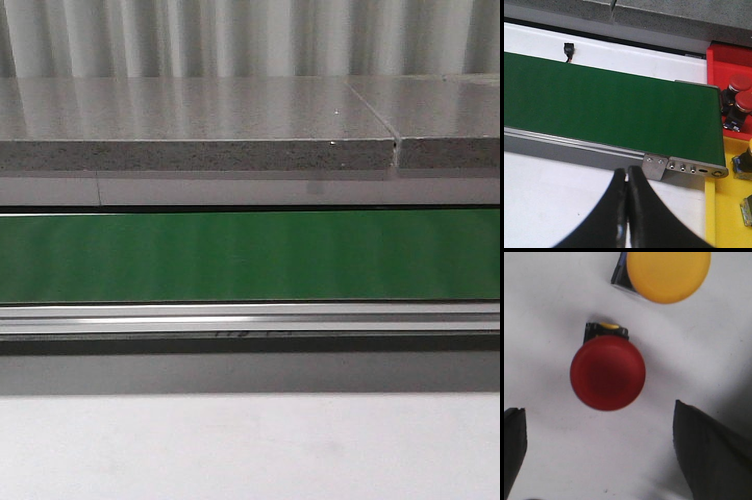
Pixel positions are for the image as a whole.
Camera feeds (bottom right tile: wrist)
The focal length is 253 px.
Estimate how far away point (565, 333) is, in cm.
19.7
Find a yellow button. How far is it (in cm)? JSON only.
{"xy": [668, 273], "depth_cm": 11.8}
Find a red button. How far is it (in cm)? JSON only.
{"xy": [607, 372], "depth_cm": 12.8}
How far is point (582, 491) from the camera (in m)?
0.230
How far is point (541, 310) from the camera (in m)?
0.192
